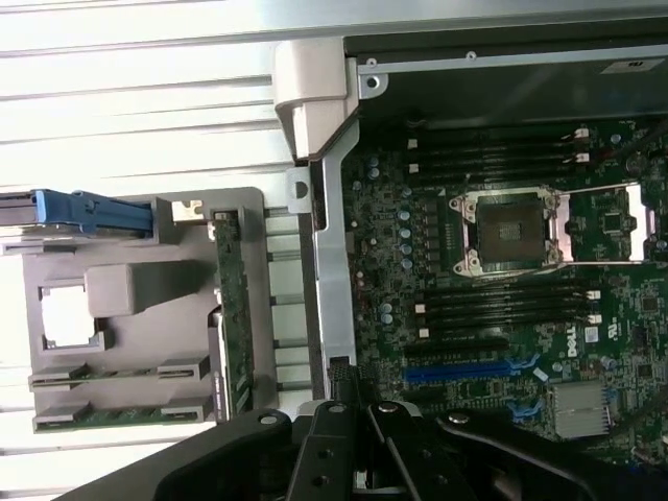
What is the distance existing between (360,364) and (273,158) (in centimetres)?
19.9

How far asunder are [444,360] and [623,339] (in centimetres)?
16.1

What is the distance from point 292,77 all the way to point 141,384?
300 mm

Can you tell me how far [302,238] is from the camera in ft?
1.162

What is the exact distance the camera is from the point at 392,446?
0.089 meters

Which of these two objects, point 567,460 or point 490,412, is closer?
point 567,460

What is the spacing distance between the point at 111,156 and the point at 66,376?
196 mm

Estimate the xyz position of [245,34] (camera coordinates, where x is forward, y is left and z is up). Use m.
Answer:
(0.370, 0.079, 0.200)

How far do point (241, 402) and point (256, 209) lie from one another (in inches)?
6.41

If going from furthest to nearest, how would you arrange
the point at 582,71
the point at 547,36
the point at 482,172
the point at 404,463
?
the point at 482,172
the point at 582,71
the point at 547,36
the point at 404,463

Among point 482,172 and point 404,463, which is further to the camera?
point 482,172

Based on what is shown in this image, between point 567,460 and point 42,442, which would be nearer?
point 567,460

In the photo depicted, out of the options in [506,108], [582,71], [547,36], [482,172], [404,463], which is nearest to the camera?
[404,463]

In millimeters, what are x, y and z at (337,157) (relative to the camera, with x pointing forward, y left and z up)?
(219, -3, 53)

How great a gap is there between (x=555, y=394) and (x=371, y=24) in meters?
0.366

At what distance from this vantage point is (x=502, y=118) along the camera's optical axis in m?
0.338

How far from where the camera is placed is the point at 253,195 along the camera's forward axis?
14.45 inches

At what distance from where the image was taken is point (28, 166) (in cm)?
36.9

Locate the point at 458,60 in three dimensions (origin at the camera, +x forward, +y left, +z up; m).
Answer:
(0.205, -0.063, 0.098)

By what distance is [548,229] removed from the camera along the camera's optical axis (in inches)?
13.82

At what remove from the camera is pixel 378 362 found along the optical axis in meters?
0.357

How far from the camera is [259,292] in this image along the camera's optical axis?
0.367 metres

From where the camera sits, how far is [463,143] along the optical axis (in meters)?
0.352
